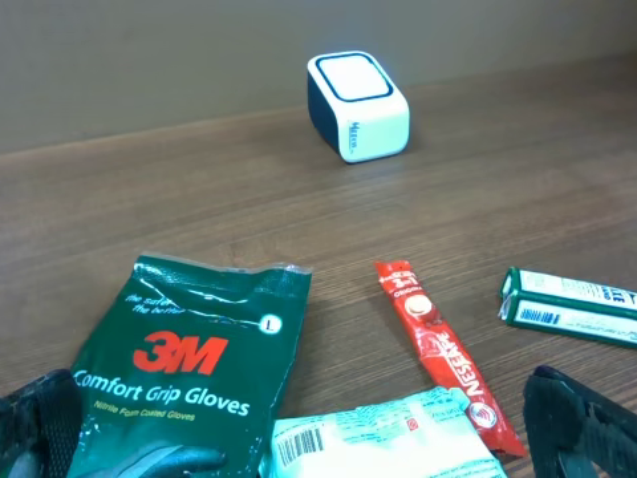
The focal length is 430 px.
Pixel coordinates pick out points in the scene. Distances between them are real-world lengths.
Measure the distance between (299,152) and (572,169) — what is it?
1.003 ft

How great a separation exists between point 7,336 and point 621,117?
2.405 feet

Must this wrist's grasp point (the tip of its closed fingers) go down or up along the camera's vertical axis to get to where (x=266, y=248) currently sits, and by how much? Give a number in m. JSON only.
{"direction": "up", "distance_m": 0.025}

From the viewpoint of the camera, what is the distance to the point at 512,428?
0.788 feet

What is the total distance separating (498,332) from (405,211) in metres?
0.15

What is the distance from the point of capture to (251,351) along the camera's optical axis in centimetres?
26.0

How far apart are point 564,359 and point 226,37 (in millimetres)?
502

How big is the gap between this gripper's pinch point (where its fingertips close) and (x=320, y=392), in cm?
17.9

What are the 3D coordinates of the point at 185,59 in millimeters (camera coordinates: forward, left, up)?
(533, 168, 225)

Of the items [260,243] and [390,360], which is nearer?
[390,360]

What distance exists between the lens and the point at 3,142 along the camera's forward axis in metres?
0.51

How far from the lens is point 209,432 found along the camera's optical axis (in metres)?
0.21

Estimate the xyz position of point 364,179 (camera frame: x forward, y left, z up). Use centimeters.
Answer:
(46.0, -4.8, 6.3)

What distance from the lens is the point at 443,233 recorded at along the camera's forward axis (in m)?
0.39

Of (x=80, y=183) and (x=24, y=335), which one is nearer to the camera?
(x=24, y=335)

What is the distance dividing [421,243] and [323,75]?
234 millimetres

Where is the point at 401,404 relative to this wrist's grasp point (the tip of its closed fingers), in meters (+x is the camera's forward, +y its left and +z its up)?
(0.130, -0.047, -0.052)

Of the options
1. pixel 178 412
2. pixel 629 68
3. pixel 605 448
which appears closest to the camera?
pixel 605 448

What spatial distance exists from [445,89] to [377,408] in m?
0.57

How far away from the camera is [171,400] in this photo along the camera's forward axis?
0.764 ft

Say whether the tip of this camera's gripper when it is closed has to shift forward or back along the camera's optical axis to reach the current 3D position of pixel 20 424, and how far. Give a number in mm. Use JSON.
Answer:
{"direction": "back", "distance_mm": 23}

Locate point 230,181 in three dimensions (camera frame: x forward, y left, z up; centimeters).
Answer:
(46.0, 9.5, 6.2)

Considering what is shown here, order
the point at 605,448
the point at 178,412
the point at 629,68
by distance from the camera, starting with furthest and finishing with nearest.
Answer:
the point at 629,68, the point at 178,412, the point at 605,448

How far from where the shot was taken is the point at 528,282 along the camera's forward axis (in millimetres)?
294

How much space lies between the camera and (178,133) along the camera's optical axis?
55.1 cm

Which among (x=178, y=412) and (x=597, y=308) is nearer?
(x=178, y=412)

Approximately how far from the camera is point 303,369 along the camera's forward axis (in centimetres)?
27.6
